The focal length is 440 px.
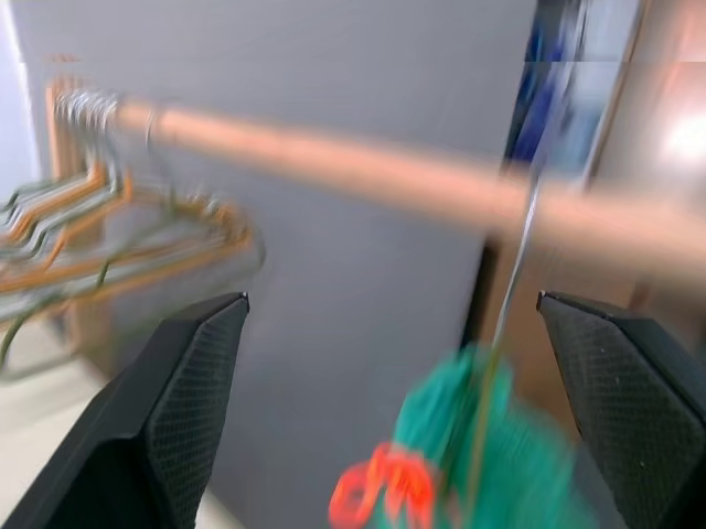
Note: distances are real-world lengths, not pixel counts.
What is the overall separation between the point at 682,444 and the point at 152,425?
0.248ft

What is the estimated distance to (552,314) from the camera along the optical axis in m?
0.099

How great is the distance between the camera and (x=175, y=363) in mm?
68

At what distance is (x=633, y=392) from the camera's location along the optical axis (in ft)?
0.235

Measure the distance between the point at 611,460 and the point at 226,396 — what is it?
0.241 feet

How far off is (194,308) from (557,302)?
3.17 inches

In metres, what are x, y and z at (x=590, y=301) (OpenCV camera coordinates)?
(0.053, 0.008, 0.094)

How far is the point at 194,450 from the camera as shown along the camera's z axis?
71 mm

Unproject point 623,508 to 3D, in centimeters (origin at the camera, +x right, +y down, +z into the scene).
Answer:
(4.4, 3.9, 6.8)

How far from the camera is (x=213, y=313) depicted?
85mm

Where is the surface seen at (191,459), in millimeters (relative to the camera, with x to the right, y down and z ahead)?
(-26, 31, 70)

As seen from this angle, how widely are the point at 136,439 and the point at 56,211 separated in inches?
12.72

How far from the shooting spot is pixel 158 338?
0.076 meters

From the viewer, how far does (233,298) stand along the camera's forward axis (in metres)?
0.099

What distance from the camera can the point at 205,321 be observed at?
80 millimetres

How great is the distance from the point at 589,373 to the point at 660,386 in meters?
0.017

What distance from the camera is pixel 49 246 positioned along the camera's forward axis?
0.303m
